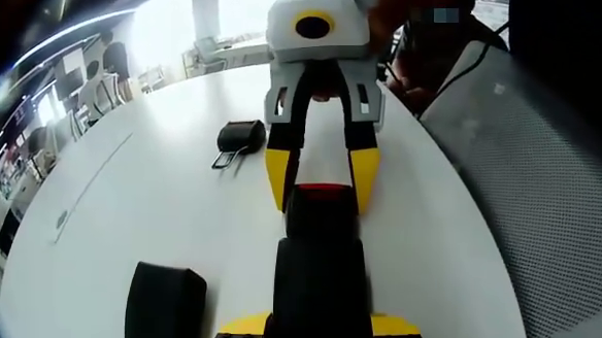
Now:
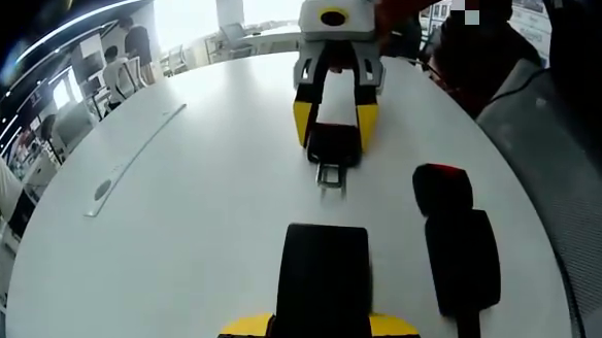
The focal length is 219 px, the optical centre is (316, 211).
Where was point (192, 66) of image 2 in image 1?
[169, 81]
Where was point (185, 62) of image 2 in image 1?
[162, 77]
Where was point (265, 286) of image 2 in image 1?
hidden
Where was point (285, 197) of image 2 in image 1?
[170, 224]
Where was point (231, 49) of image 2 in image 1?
[204, 64]
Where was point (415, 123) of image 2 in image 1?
[334, 129]
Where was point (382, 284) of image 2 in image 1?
[229, 316]
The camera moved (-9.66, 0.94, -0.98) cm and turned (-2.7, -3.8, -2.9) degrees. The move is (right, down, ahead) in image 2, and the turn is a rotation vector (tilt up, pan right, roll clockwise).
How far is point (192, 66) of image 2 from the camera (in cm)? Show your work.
Match in image 1: (169, 81)
Lens distortion: too large to triangulate
Depth ≈ 292.4 cm
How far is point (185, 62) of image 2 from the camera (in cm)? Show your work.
Match in image 1: (162, 77)
Lens distortion: too large to triangulate
Depth ≈ 277.6 cm
